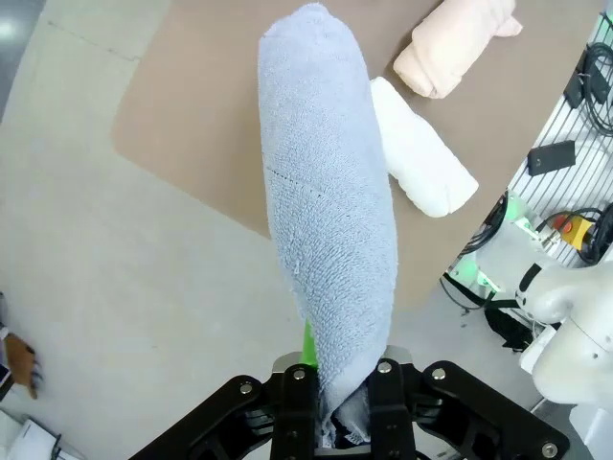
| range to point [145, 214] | 1.41 m. |
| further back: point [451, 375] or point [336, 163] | Point [336, 163]. |
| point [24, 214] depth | 1.38 m. |
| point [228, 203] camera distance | 0.51 m. |
